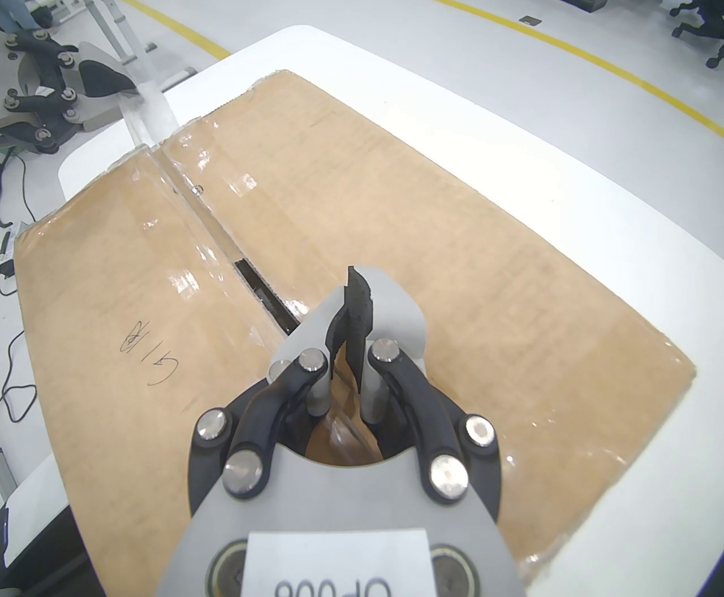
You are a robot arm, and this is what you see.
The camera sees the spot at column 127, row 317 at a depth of 14 centimeters.
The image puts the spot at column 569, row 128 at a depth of 120 centimeters.
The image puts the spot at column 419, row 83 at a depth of 44 centimeters.
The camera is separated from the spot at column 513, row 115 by 125 centimeters.
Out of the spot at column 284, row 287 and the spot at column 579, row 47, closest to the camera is the spot at column 284, row 287.
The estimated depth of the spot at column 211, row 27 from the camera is 189 centimeters.
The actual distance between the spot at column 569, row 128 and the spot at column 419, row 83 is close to 128 centimeters.
